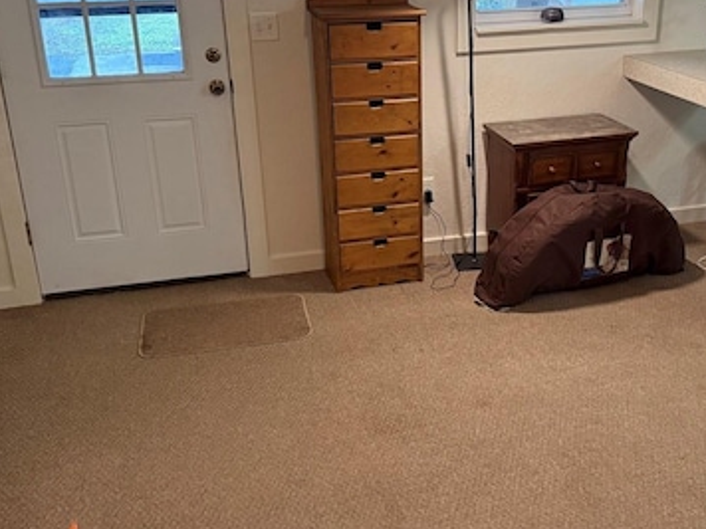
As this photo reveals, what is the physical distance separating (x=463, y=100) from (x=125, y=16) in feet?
4.78

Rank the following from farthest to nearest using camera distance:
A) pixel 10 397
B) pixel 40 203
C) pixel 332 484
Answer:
1. pixel 40 203
2. pixel 10 397
3. pixel 332 484

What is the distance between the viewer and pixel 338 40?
328cm

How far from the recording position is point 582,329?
324 cm

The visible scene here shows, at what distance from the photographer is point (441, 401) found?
112 inches

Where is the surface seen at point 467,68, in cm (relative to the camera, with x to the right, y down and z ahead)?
(52, -89, 376)

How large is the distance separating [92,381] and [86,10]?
142 cm

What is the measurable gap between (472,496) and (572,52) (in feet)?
7.61

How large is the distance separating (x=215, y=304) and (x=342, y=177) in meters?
0.76

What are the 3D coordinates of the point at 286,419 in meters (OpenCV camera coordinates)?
(-0.21, 0.50, 2.79)

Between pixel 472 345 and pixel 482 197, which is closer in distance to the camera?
pixel 472 345

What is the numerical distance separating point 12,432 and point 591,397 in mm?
1879

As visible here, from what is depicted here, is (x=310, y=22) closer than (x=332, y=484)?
No

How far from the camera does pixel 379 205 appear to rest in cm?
357

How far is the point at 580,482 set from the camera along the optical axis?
2.38 metres

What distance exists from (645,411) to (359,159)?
1.52 metres

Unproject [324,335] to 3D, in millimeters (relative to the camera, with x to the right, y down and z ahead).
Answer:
(-106, 277, 3320)

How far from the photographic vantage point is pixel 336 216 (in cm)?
356

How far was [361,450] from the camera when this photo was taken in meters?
2.60

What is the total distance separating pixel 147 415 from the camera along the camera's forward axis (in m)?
2.86

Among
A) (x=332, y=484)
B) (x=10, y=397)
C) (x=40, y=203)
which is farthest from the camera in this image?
(x=40, y=203)

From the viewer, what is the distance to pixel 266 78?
3.57 m
